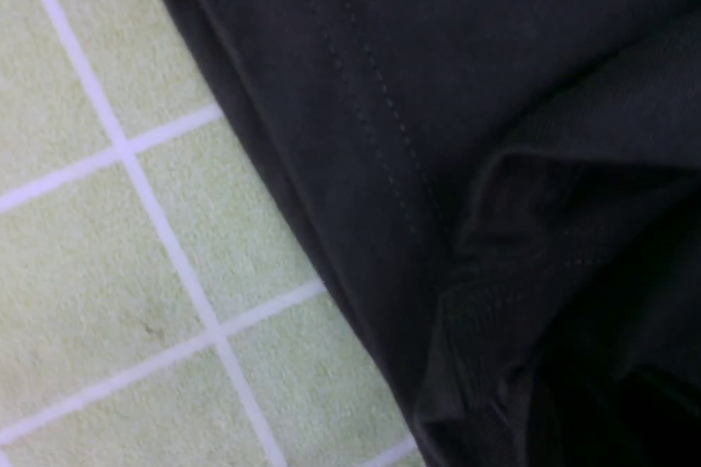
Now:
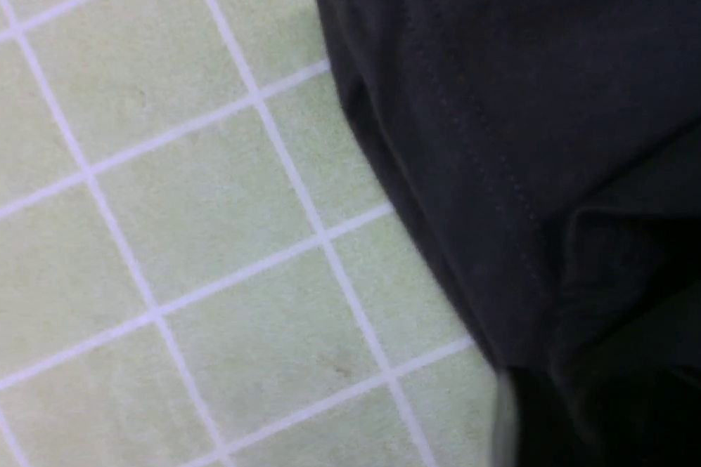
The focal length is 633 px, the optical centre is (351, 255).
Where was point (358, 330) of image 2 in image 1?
[175, 276]
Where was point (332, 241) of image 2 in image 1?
[138, 156]
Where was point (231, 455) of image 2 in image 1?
[2, 447]
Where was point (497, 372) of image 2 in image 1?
[354, 326]
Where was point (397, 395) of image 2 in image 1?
[227, 358]
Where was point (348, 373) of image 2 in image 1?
[161, 334]
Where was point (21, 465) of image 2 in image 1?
out of view
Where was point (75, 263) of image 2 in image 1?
out of view
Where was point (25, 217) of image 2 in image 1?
out of view
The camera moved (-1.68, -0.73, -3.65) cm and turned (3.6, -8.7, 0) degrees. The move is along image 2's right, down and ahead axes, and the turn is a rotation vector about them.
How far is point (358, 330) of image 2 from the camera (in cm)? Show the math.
Same point in image 1: (175, 276)
Lens distortion: small
Corrected for the turn = (175, 276) rotated by (-3.6, 8.7, 0) degrees = (275, 315)
Disparity in x = 275 - 358 = -83 px
Pixels from centre = 275 - 351 = -76 px
Depth = (focal length * move right - pixels from centre * move ahead) / disparity = (633 * (-1.68) - (-76) * (-3.65)) / (-83) = (-1063.44 - 277.4) / (-83) = -1340.84 / (-83) = 16.2 cm
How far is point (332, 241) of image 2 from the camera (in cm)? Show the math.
Same point in image 1: (138, 156)
Lens distortion: small
Corrected for the turn = (138, 156) rotated by (-3.6, 8.7, 0) degrees = (242, 199)
Disparity in x = 242 - 332 = -90 px
Pixels from centre = 242 - 351 = -109 px
Depth = (focal length * move right - pixels from centre * move ahead) / disparity = (633 * (-1.68) - (-109) * (-3.65)) / (-90) = (-1063.44 - 397.85) / (-90) = -1461.29 / (-90) = 16.2 cm
